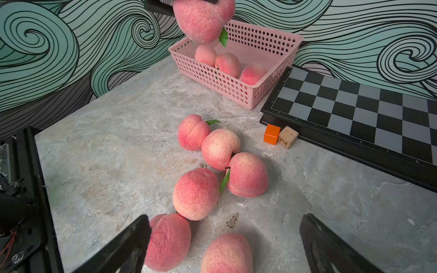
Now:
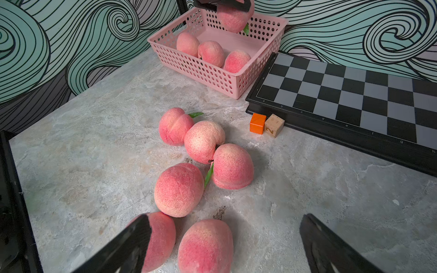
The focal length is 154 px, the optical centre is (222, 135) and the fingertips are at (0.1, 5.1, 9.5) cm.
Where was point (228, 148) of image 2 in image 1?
[245, 157]
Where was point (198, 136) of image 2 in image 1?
[216, 143]
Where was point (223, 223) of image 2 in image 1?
[237, 230]
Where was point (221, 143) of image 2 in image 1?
[236, 151]
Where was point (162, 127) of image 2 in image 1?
[181, 132]
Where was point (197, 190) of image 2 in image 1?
[214, 196]
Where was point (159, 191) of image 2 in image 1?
[179, 193]
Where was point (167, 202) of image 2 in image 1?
[186, 204]
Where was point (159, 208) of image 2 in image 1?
[177, 210]
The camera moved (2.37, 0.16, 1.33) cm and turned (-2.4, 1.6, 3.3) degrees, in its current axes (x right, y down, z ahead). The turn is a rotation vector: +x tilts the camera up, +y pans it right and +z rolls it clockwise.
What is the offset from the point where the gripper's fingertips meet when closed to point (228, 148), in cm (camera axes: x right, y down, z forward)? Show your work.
Match in image 1: (245, 157)
Lens distortion: small
With the camera's turn undone = (245, 157) rotated by (2.4, -1.6, -3.3) degrees = (242, 149)
Shift in x = 242 - 228 = 14 px
Pixels from centre = 242 - 222 = 20 px
Depth = (focal length * move right - pixels from centre * move ahead) / shift = (154 * 2.37 - 20 * 1.33) / 14 = (364.98 - 26.6) / 14 = 338.38 / 14 = 24.2 cm
Right of the camera = (x - centre x) * depth / focal length = (228 - 222) * 24.2 / 154 = 0.9 cm
Down from the camera = (y - centre y) * depth / focal length = (148 - 135) * 24.2 / 154 = 2.0 cm
Offset = (right, down, depth) - fingertips = (0.9, 2.0, 24.2) - (0.1, 5.1, 9.5) = (0.8, -3.1, 14.7) cm
Is that point where the fingertips would close? no
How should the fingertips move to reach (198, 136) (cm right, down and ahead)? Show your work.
Match in image 1: (216, 143)
Lens distortion: small
With the camera's turn undone = (216, 143) rotated by (2.4, -1.6, -3.3) degrees = (212, 137)
Shift in x = 212 - 198 = 14 px
Pixels from centre = 212 - 222 = -10 px
Depth = (focal length * move right - pixels from centre * move ahead) / shift = (154 * 2.37 - (-10) * 1.33) / 14 = (364.98 - (-13.3)) / 14 = 378.28 / 14 = 27.0 cm
Right of the camera = (x - centre x) * depth / focal length = (198 - 222) * 27.0 / 154 = -4.2 cm
Down from the camera = (y - centre y) * depth / focal length = (136 - 135) * 27.0 / 154 = 0.2 cm
Offset = (right, down, depth) - fingertips = (-4.2, 0.2, 27.0) - (0.1, 5.1, 9.5) = (-4.3, -4.9, 17.5) cm
Is that point where the fingertips would close? no
